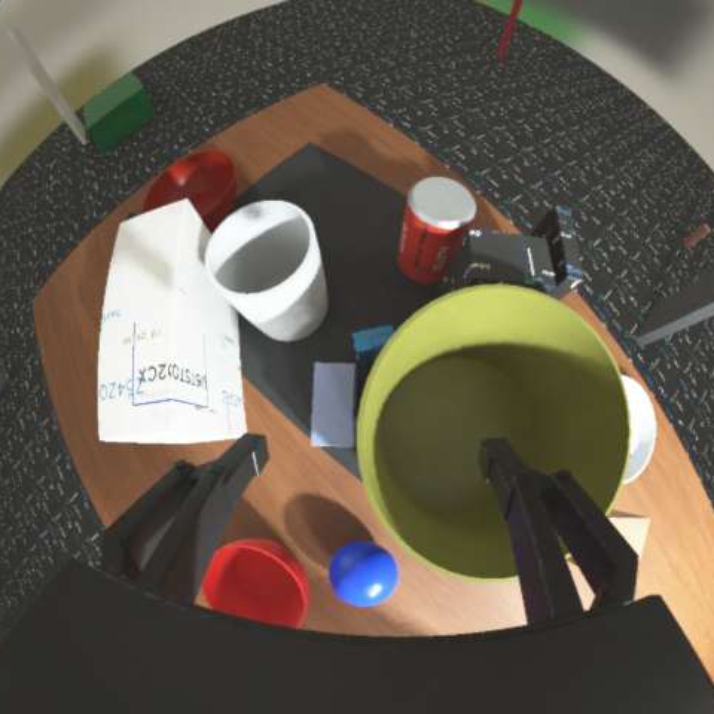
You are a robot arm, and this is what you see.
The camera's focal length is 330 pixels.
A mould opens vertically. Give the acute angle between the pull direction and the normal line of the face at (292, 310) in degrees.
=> 89 deg
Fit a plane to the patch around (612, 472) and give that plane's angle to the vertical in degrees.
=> 3 deg
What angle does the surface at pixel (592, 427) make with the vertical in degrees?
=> 6 deg
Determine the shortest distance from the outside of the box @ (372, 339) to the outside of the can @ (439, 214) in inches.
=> 3in
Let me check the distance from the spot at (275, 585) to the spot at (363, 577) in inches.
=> 5in
